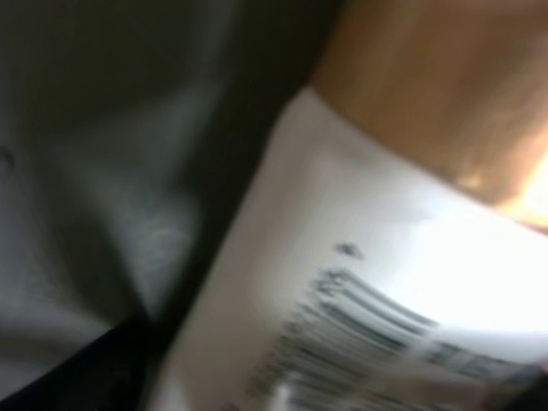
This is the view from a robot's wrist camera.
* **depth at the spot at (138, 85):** 0.072 metres.
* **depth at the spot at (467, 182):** 0.048 metres.
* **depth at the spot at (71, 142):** 0.076 metres.
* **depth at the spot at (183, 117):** 0.076 metres.
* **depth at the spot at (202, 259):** 0.092 metres.
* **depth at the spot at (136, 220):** 0.086 metres.
